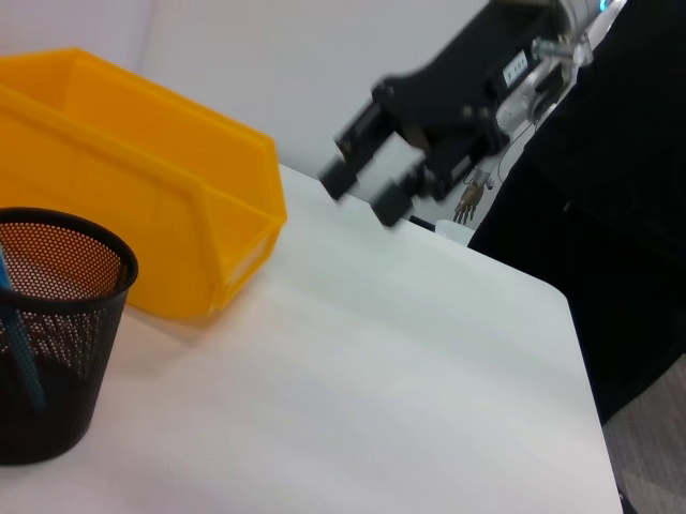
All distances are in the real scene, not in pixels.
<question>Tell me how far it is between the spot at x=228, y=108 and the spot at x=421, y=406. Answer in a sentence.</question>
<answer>Between the spot at x=228, y=108 and the spot at x=421, y=406, the distance is 19.9 inches.</answer>
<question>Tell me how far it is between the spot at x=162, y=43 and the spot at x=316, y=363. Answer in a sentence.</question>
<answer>Between the spot at x=162, y=43 and the spot at x=316, y=363, the distance is 20.2 inches.</answer>
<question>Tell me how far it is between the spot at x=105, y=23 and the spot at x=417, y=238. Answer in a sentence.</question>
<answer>Between the spot at x=105, y=23 and the spot at x=417, y=238, the distance is 16.7 inches.</answer>
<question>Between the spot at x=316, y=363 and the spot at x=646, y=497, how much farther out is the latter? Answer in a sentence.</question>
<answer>Relative to the spot at x=316, y=363, the spot at x=646, y=497 is further back by 54.9 inches.</answer>
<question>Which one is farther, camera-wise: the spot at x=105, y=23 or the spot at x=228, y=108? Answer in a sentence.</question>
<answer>Measured from the camera, the farther of the spot at x=105, y=23 and the spot at x=228, y=108 is the spot at x=228, y=108.</answer>
